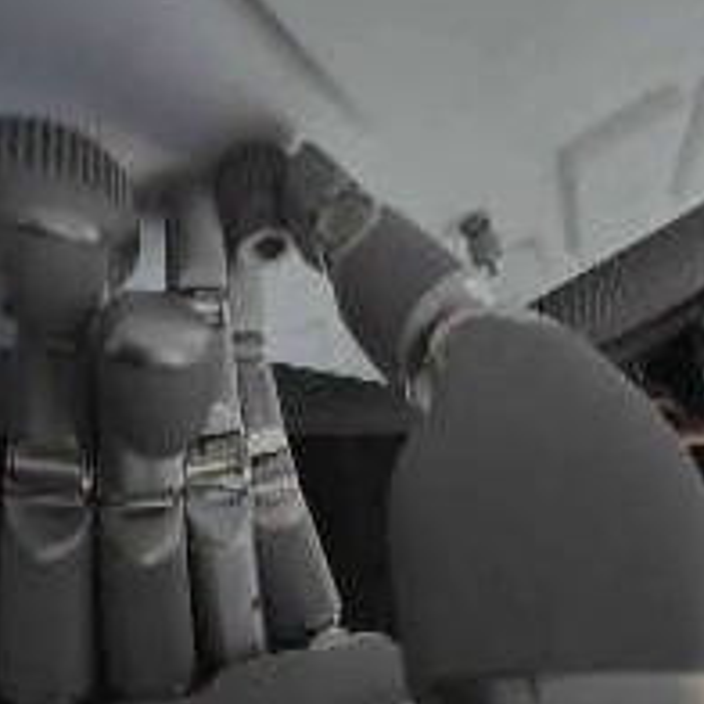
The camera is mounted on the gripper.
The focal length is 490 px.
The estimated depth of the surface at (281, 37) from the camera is 3.5 in.
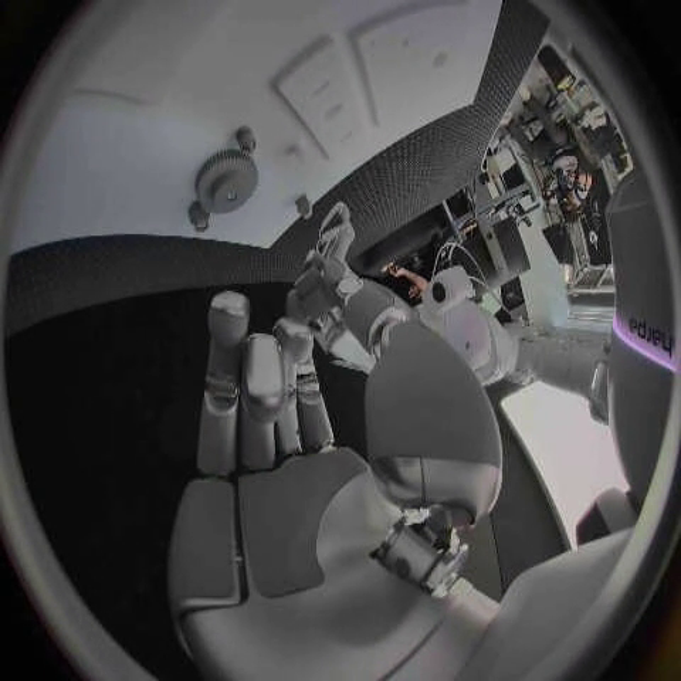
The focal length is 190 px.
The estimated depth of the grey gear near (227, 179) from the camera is 5.0 in.
